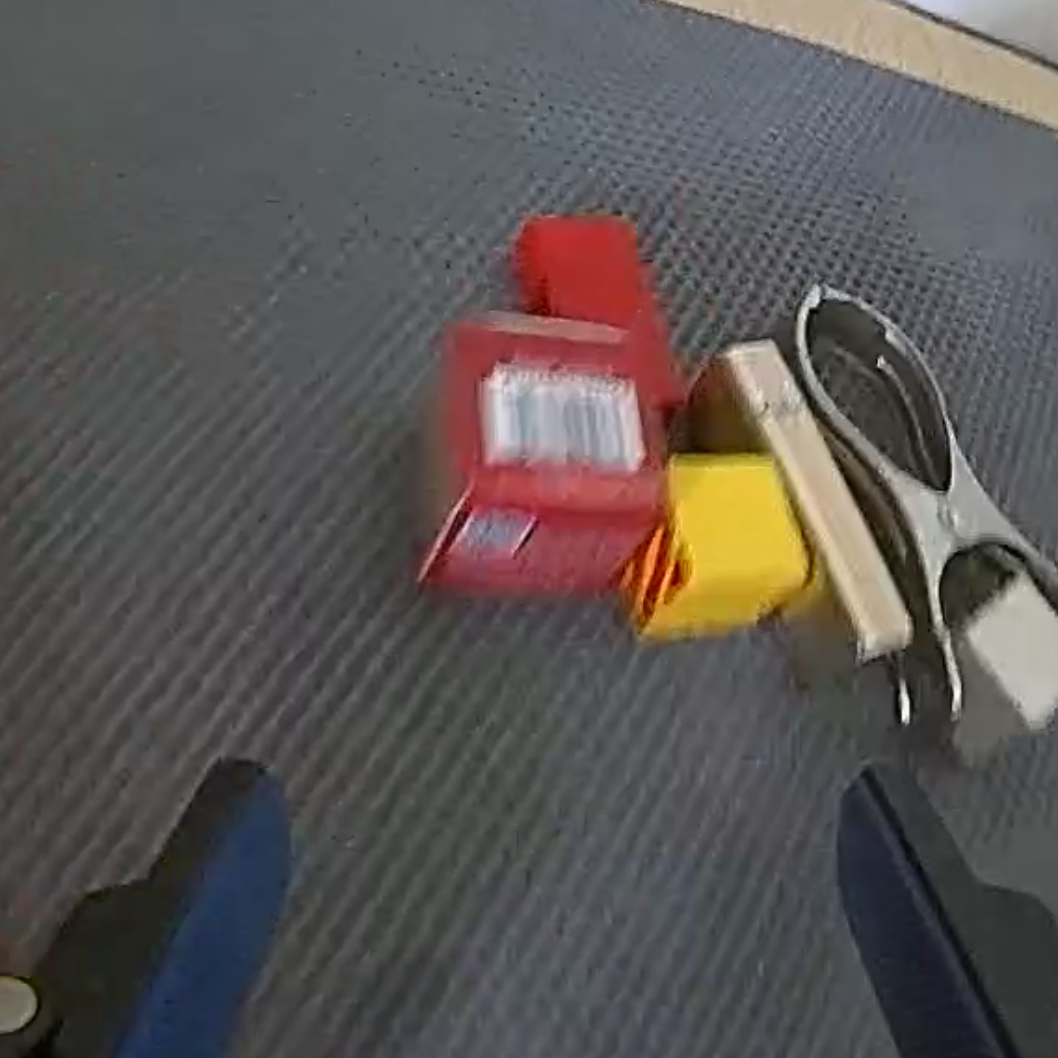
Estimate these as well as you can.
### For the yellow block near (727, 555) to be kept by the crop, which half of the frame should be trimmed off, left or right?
left

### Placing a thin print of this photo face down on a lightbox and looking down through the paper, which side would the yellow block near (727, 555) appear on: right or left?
left

